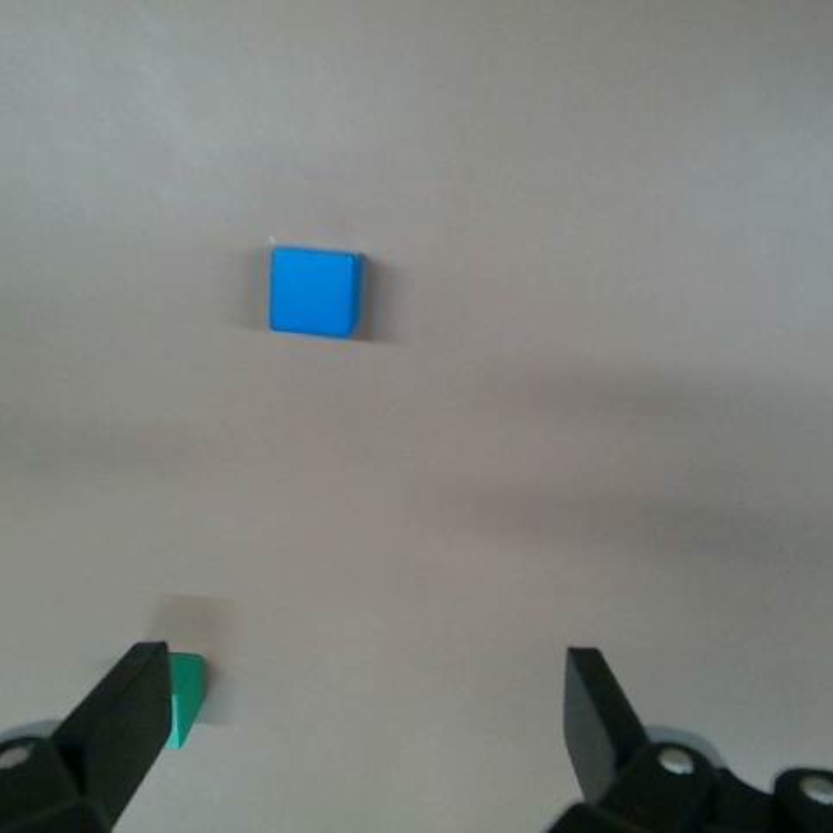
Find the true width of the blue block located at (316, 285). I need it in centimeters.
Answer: Looks like 5 cm.
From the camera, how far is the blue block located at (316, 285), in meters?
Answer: That's 0.41 m.
